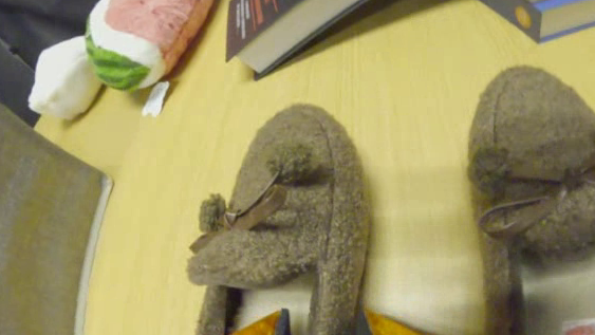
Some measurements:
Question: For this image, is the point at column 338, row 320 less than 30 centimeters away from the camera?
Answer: Yes.

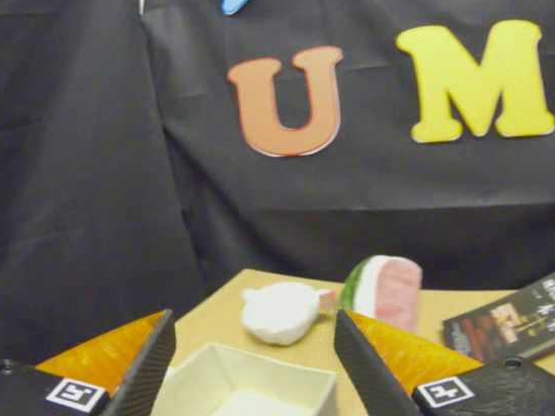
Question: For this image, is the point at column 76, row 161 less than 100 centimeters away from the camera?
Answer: Yes.

